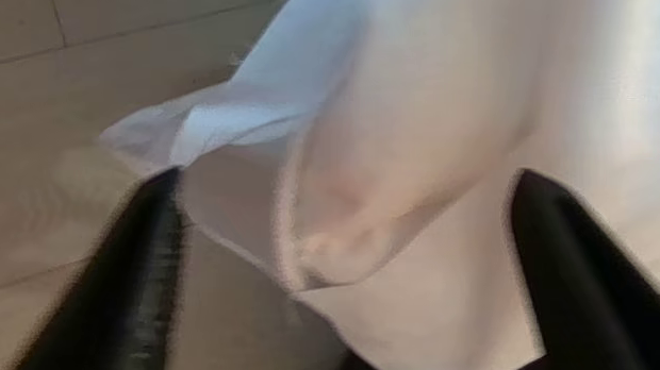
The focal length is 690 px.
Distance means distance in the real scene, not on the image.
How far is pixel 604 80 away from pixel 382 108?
0.167 feet

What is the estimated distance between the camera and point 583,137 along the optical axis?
6.85 inches

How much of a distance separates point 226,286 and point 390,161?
61.5 cm

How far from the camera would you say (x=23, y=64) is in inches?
25.91

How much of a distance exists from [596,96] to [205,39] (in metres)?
0.618

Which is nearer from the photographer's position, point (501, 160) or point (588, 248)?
point (588, 248)

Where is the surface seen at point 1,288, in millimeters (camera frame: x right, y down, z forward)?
(-332, 104, 672)

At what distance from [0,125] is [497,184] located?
1.955 ft

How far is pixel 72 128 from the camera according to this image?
0.685 metres

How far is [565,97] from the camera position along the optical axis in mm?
168

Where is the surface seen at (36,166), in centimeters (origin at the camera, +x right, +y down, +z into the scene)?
(-29.4, -1.9, 67.3)

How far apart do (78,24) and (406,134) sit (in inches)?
23.11

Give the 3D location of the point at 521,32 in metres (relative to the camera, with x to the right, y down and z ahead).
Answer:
(0.044, -0.035, 0.164)

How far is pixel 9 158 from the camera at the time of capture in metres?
0.661

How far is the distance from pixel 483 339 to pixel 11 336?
1.916ft

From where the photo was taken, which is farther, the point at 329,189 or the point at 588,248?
the point at 329,189

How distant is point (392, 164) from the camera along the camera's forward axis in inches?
7.19

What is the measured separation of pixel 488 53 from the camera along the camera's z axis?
0.165 meters

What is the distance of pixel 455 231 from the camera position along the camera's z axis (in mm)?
197

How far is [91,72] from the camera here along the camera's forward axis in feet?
2.254
